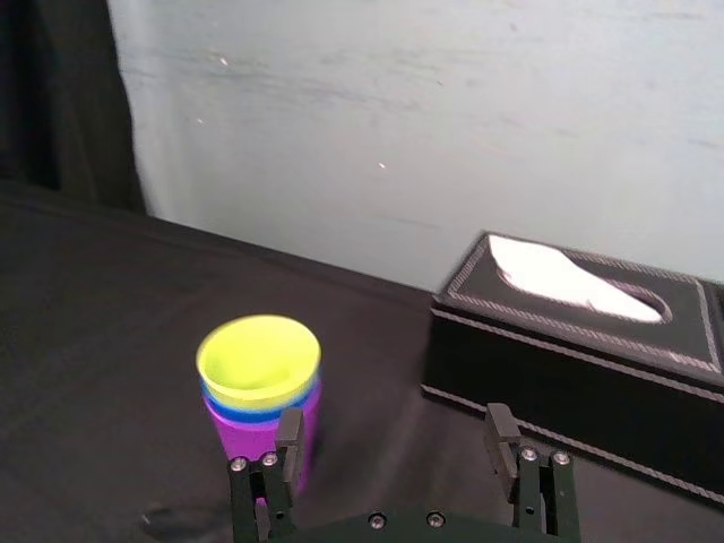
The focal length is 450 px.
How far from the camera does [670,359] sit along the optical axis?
0.256m

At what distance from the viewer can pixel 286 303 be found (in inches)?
18.23

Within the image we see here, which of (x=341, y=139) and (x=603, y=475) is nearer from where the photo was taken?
(x=603, y=475)

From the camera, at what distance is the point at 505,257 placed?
0.329 m

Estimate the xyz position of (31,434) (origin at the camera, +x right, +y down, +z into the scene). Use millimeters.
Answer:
(-242, 113, 318)

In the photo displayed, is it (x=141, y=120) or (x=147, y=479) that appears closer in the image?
(x=147, y=479)

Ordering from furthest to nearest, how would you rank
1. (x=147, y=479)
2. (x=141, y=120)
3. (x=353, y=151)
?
(x=141, y=120), (x=353, y=151), (x=147, y=479)

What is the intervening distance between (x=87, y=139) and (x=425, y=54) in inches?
25.64

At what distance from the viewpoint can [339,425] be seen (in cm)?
33.1

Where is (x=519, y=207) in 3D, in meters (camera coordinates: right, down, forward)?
(0.227, -0.105, 0.659)

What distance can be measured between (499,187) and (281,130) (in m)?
0.395

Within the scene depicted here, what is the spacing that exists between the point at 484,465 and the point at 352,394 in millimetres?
113

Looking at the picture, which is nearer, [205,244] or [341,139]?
[205,244]

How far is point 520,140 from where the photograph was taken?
0.614m

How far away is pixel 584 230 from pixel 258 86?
582 millimetres

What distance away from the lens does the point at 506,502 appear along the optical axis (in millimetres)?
281

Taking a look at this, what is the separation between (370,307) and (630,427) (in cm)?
25.3

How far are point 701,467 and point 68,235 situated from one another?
2.300ft

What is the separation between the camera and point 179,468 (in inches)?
11.71

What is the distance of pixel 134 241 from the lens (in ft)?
1.895

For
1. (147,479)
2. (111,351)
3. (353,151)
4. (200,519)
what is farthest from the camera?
(353,151)

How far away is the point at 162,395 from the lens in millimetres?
353

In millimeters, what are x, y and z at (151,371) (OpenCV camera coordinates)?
(-182, 79, 375)
